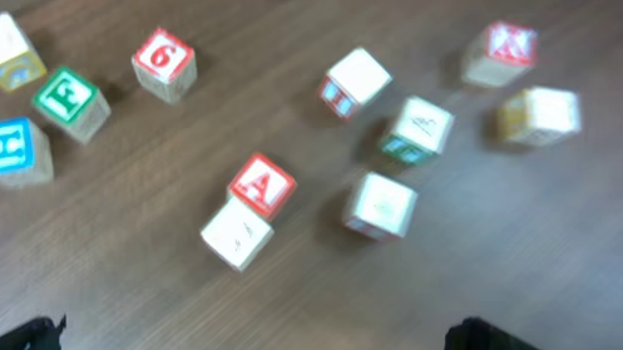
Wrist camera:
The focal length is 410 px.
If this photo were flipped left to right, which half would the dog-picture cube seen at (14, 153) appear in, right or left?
right
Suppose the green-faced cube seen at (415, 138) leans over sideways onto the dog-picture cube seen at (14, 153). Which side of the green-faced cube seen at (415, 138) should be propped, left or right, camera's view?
left
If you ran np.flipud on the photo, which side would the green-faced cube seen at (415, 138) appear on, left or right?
right
